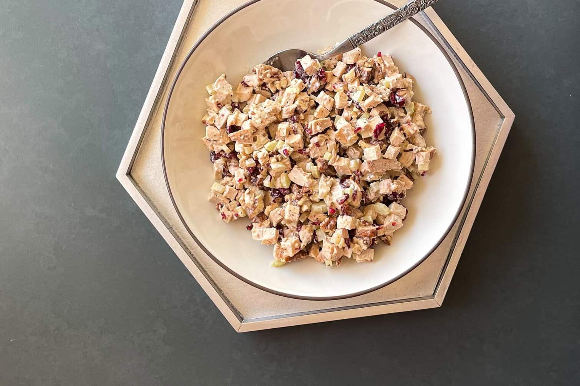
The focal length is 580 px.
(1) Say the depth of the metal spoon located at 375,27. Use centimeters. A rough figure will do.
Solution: ~44 centimeters
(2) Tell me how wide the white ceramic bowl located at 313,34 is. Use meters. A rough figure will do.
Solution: ~0.25 meters
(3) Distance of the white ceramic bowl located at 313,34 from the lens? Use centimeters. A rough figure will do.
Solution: ~47 centimeters
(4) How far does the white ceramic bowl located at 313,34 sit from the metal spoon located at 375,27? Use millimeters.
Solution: ~58 millimeters
